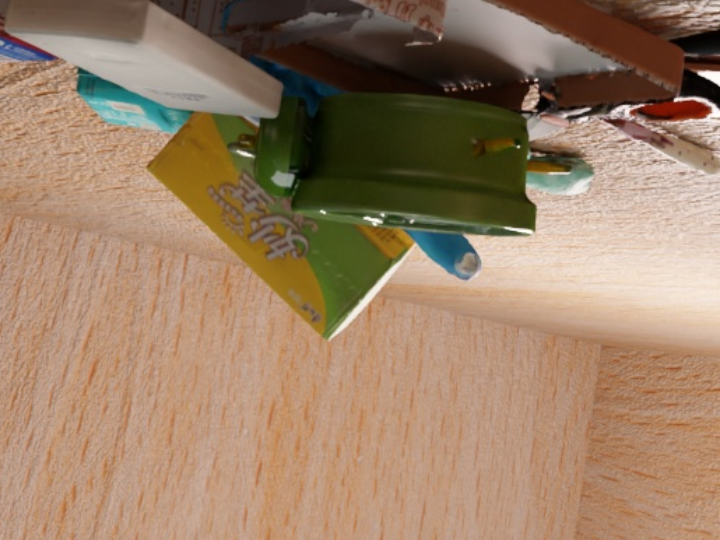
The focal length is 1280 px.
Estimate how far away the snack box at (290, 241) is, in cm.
86.9
